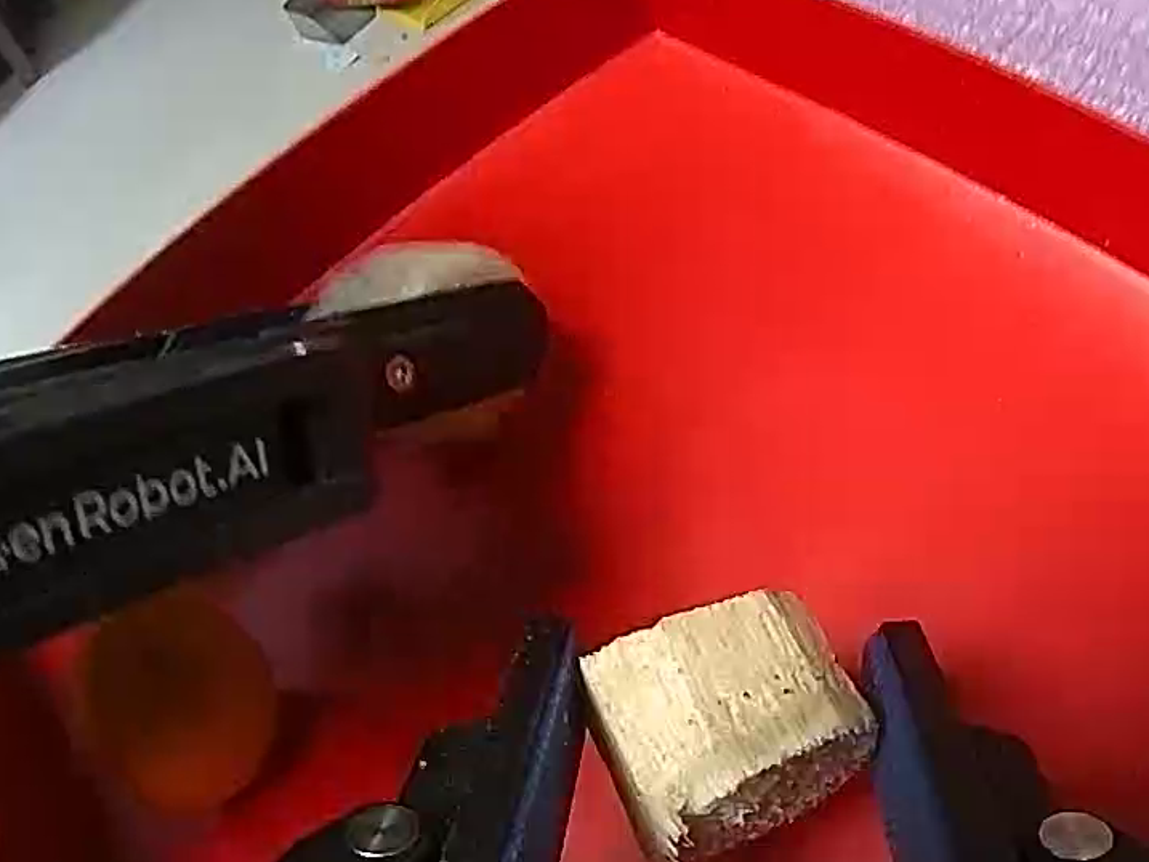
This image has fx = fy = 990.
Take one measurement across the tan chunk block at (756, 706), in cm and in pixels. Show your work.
Physical span ≈ 2.9 cm
Edges: (610, 772), (841, 668)
Span in pixels = √((841 - 610)² + (772 - 668)²) = 253 px
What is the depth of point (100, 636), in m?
0.14
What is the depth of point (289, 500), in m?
0.09
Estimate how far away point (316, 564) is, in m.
0.17
